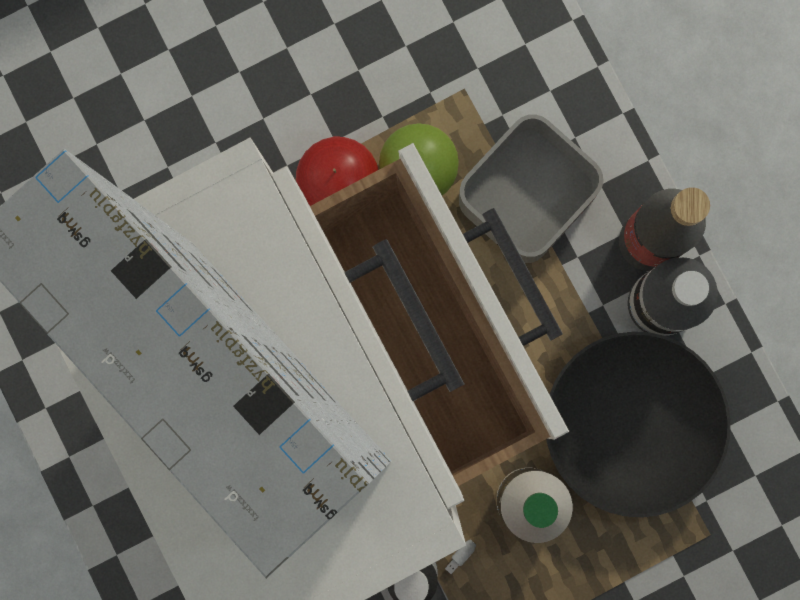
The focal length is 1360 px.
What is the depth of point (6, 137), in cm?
139.3
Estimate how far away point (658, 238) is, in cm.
121.2
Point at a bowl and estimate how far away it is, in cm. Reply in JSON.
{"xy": [639, 424], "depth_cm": 134.6}
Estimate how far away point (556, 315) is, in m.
1.362
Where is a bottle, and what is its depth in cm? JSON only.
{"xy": [673, 297], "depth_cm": 121.8}
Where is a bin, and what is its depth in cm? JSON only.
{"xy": [532, 185], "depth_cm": 137.0}
